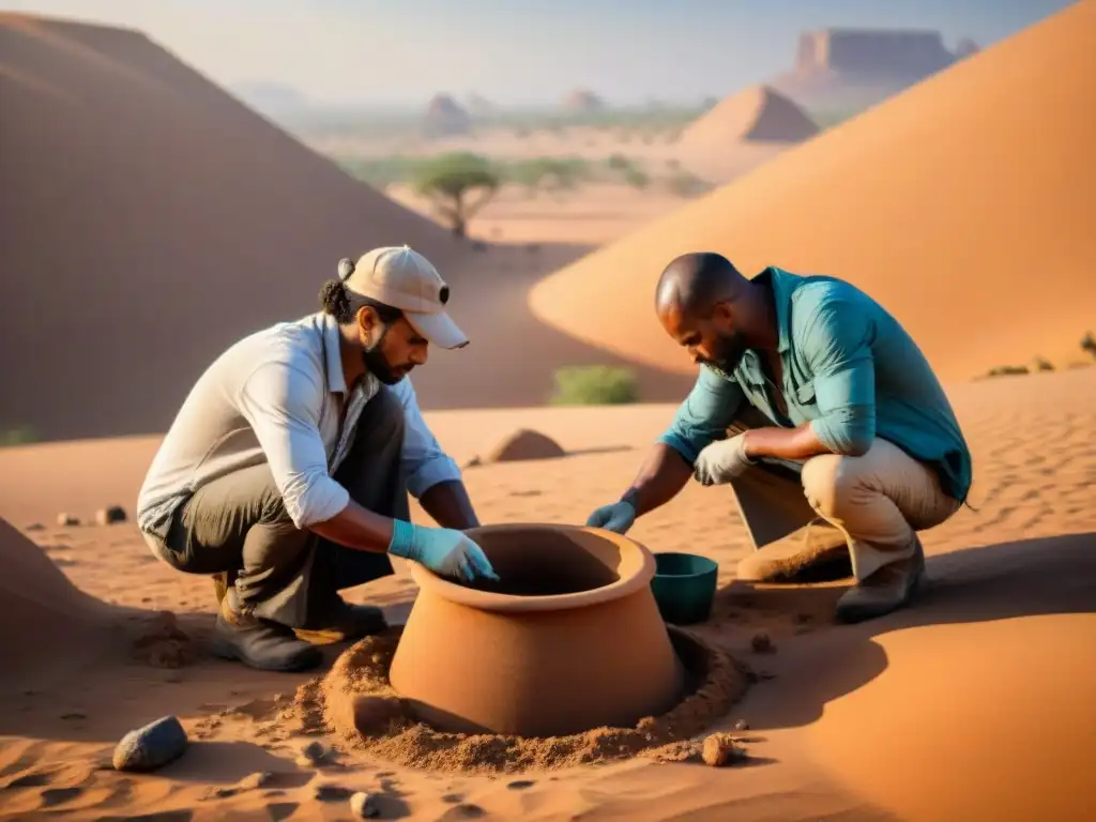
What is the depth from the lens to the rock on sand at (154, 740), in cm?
289.3
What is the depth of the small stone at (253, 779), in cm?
280.7
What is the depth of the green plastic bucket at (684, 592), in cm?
405.5
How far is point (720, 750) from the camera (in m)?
2.811
